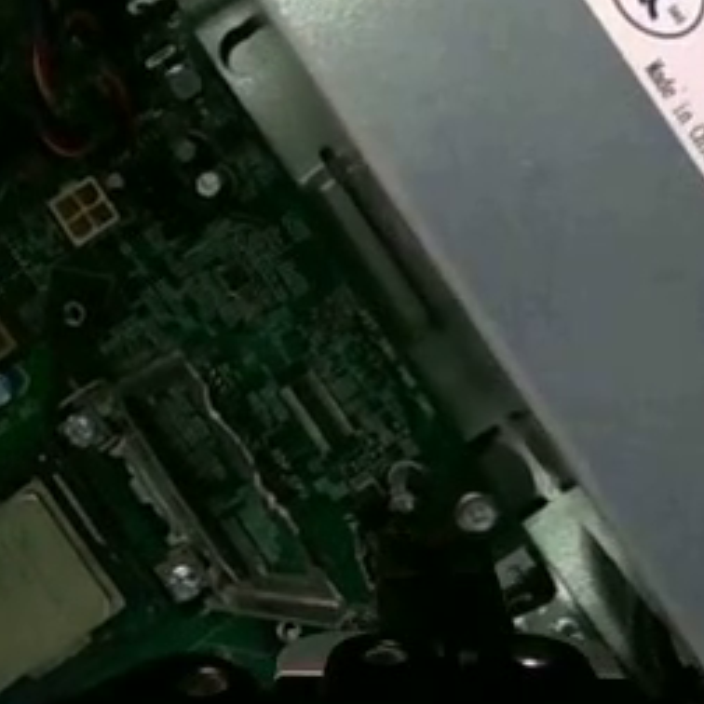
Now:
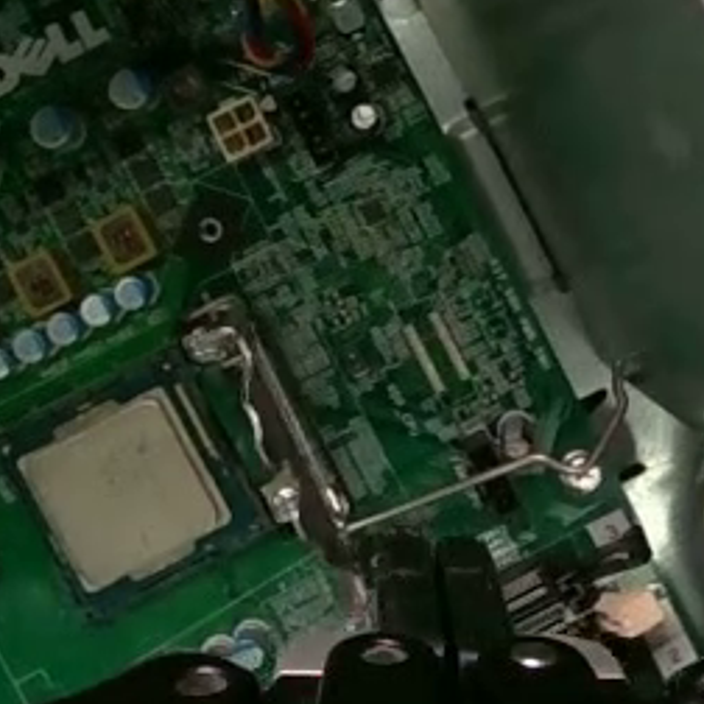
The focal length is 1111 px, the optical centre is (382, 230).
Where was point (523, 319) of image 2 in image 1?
[401, 368]
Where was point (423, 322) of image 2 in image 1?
[300, 382]
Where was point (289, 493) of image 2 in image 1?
[184, 570]
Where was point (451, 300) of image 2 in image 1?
[325, 357]
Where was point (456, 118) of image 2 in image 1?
[314, 170]
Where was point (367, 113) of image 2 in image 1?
[211, 179]
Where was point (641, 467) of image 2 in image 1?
[542, 501]
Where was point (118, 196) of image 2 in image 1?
out of view
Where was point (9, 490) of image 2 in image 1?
out of view
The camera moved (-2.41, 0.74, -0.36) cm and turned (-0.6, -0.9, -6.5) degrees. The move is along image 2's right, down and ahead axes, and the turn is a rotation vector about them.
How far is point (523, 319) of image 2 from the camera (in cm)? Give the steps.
In image 1: (401, 368)
Lens distortion: small
With the camera's turn undone = (401, 368) rotated by (0.6, 0.9, 6.5) degrees = (403, 359)
Disparity in x = 403 - 523 = -120 px
Pixels from centre = 403 - 382 = 21 px
Depth = (focal length * move right - pixels from centre * move ahead) / disparity = (1111 * (-2.41) - 21 * (-0.36)) / (-120) = (-2677.51 - (-7.56)) / (-120) = -2669.95 / (-120) = 22.2 cm
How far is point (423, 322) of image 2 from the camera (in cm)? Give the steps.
In image 1: (300, 382)
Lens distortion: small
With the camera's turn undone = (300, 382) rotated by (0.6, 0.9, 6.5) degrees = (302, 361)
Disparity in x = 302 - 423 = -121 px
Pixels from centre = 302 - 382 = -80 px
Depth = (focal length * move right - pixels from centre * move ahead) / disparity = (1111 * (-2.41) - (-80) * (-0.36)) / (-121) = (-2677.51 - 28.8) / (-121) = -2706.31 / (-121) = 22.4 cm
